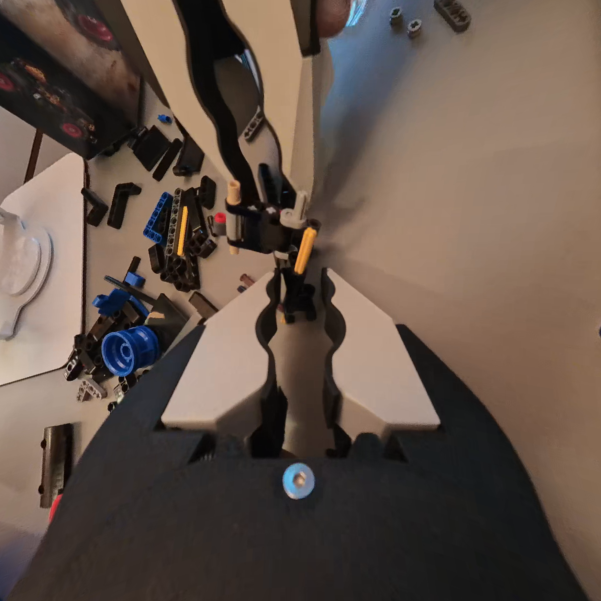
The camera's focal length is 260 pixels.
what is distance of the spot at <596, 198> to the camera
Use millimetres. It's about 113 mm away.
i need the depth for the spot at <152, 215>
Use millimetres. Depth: 209 mm.
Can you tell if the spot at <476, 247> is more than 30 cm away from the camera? No.
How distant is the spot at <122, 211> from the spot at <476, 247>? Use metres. I get 0.272 m.
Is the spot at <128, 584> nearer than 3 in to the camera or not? Yes.
